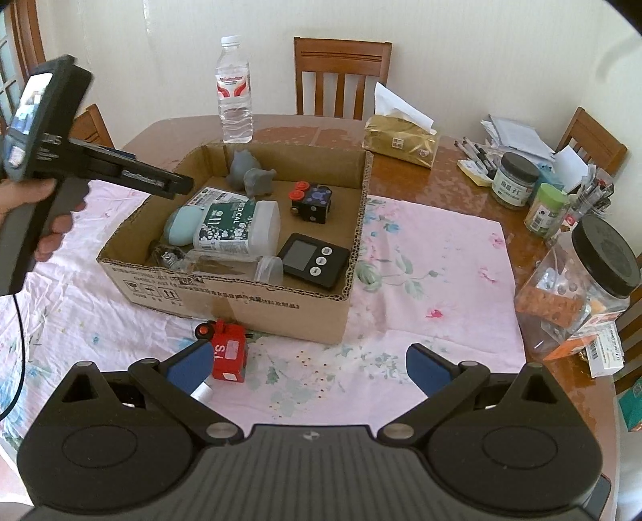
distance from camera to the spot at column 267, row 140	21.5 inches
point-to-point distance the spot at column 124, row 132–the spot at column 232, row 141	57.4 inches
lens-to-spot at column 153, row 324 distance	11.4 inches
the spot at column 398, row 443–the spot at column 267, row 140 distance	23.2 inches
